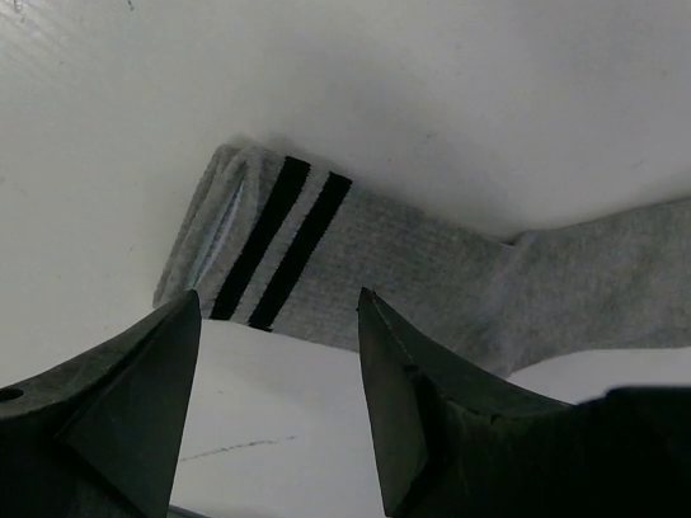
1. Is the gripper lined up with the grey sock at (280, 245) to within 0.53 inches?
no
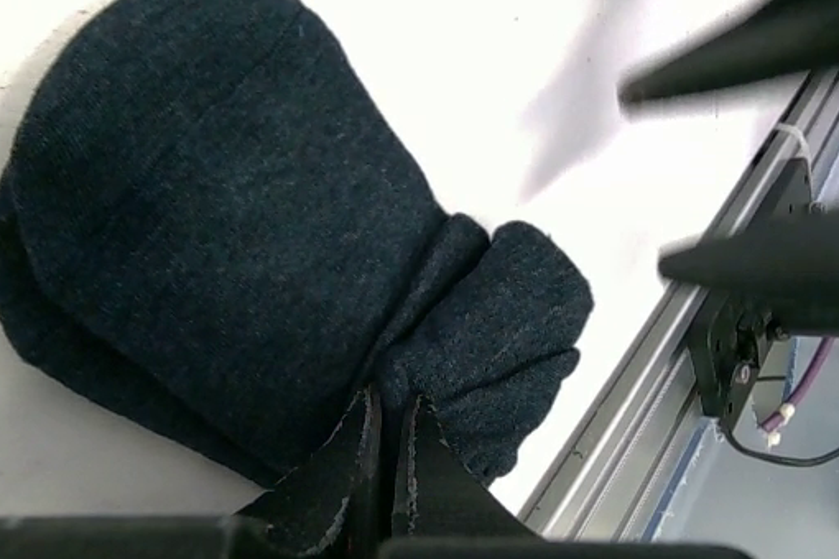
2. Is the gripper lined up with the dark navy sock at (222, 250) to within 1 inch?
no
